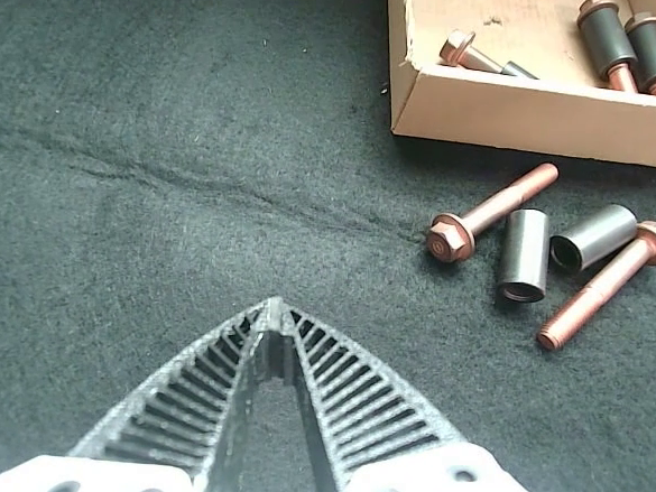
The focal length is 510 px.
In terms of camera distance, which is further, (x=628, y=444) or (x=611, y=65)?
(x=611, y=65)

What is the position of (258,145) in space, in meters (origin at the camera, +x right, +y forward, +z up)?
(-0.031, 0.228, 0.045)

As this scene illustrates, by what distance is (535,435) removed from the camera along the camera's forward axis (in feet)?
0.618

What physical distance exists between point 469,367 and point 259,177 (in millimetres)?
116

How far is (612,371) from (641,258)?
5.2 centimetres

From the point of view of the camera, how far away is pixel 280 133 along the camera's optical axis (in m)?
0.232

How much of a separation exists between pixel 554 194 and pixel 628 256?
4.2 centimetres

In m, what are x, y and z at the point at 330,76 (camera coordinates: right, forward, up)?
(0.001, 0.251, 0.083)

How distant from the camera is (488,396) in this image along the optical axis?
0.630 feet

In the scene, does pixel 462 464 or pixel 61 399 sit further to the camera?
pixel 61 399

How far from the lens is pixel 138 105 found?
22.9cm

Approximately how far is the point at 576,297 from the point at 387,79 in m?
0.137

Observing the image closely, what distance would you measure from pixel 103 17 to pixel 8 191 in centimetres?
10.4

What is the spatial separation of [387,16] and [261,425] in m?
0.224

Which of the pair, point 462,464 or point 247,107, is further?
point 247,107

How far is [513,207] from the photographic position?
0.743 ft

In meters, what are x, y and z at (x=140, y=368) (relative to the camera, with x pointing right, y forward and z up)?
(-0.065, 0.176, -0.042)

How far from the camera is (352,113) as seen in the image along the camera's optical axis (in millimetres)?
242

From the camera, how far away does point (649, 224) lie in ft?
0.744

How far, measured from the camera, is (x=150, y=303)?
0.185 m

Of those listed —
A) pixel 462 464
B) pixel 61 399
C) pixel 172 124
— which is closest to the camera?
pixel 462 464

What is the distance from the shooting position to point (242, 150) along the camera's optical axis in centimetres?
22.6

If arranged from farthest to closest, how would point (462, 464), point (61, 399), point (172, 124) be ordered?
point (172, 124) → point (61, 399) → point (462, 464)
